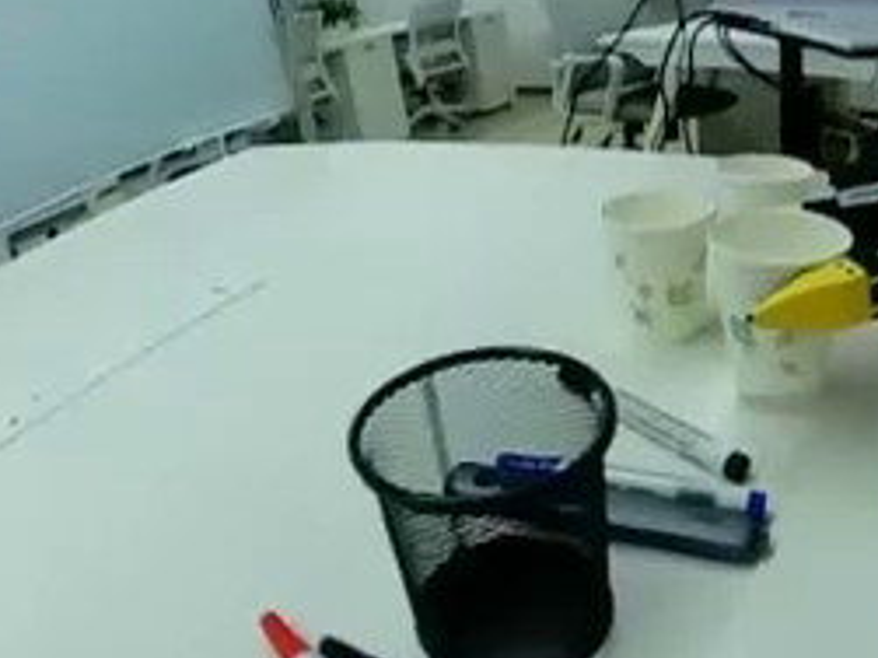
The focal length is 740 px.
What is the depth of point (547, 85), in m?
5.058
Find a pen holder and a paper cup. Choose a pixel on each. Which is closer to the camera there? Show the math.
Pen holder: at (501, 572), depth ~ 23.2 cm
Paper cup: at (666, 229), depth ~ 40.6 cm
Compare the depths: 23.2 < 40.6
Answer: pen holder
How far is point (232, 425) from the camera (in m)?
0.453
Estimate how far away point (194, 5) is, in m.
1.252
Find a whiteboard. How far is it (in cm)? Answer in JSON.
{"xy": [113, 5], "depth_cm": 111.9}
